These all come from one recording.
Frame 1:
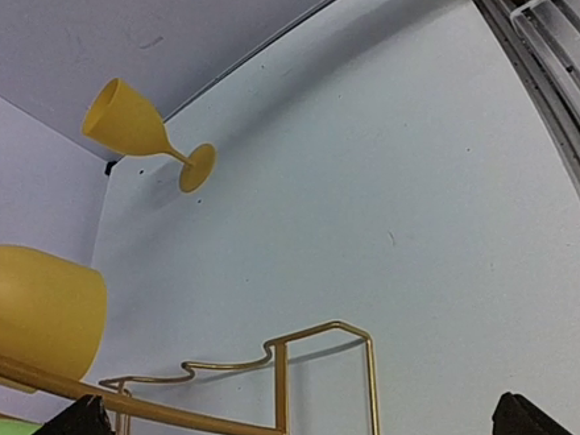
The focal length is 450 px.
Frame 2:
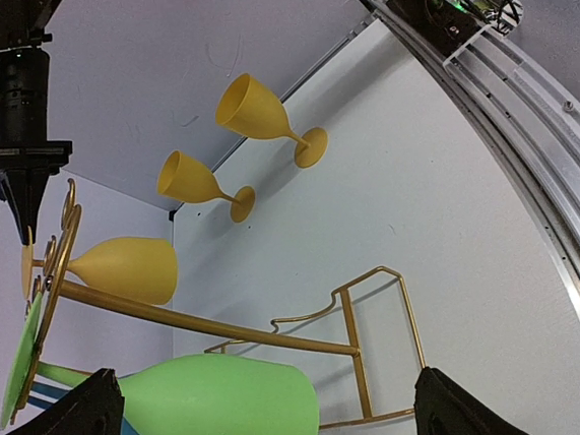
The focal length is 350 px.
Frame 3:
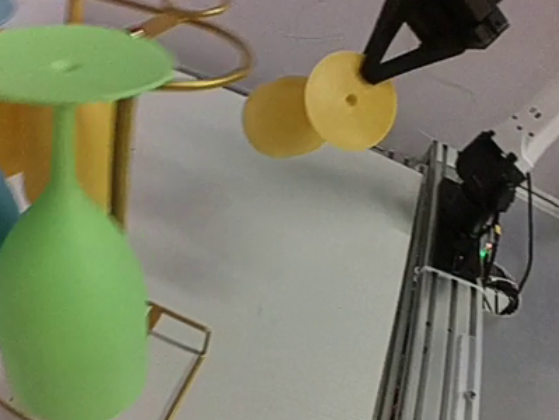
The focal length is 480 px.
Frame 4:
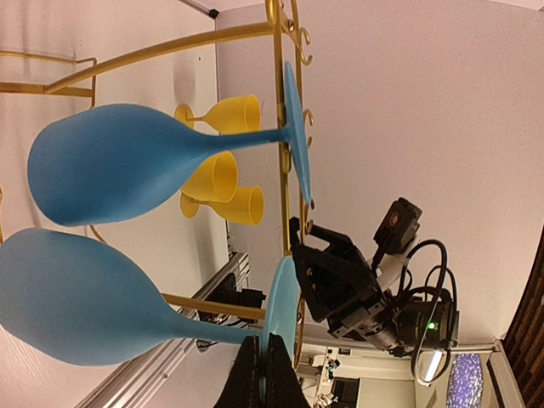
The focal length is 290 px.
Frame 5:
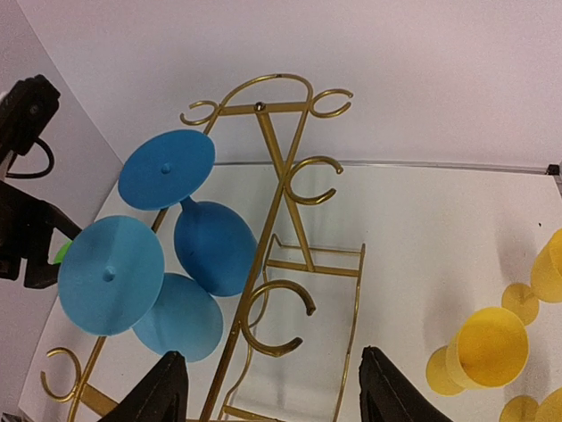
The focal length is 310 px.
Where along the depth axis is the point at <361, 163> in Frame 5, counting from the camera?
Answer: The point at <361, 163> in Frame 5 is at a depth of 62.8 centimeters.
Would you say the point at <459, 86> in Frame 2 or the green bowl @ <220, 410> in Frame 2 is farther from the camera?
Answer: For the point at <459, 86> in Frame 2 versus the green bowl @ <220, 410> in Frame 2, the deeper object is the point at <459, 86> in Frame 2.
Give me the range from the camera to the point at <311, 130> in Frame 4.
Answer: The depth of the point at <311, 130> in Frame 4 is 73.8 centimeters.
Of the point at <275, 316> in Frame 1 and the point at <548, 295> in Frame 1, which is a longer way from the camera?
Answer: In terms of distance to the camera, between the point at <275, 316> in Frame 1 and the point at <548, 295> in Frame 1 the larger belongs to the point at <275, 316> in Frame 1.
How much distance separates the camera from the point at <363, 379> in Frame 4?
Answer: In camera coordinates, the point at <363, 379> in Frame 4 has a depth of 419.9 centimeters.
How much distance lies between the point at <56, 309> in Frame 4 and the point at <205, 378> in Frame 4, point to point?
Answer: The actual distance between the point at <56, 309> in Frame 4 and the point at <205, 378> in Frame 4 is close to 75.7 centimeters.
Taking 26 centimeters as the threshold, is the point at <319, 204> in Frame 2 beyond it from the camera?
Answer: yep
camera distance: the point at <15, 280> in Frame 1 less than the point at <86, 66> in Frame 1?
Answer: yep
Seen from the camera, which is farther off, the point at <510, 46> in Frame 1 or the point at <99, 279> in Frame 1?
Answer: Out of the point at <510, 46> in Frame 1 and the point at <99, 279> in Frame 1, the one further from the camera is the point at <510, 46> in Frame 1.
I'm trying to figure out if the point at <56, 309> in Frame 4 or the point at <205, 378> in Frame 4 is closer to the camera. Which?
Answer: In the comparison between the point at <56, 309> in Frame 4 and the point at <205, 378> in Frame 4, the closer to the camera is the point at <56, 309> in Frame 4.
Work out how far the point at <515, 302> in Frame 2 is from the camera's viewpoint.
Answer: The range from the camera to the point at <515, 302> in Frame 2 is 27.5 centimeters.
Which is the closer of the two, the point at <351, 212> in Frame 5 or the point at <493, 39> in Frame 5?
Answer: Of the point at <493, 39> in Frame 5 and the point at <351, 212> in Frame 5, the one nearer the lens is the point at <493, 39> in Frame 5.
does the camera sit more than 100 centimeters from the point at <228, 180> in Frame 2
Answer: nope
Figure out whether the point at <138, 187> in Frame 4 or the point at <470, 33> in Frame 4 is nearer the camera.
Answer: Of the point at <470, 33> in Frame 4 and the point at <138, 187> in Frame 4, the one in front from the camera's view is the point at <138, 187> in Frame 4.
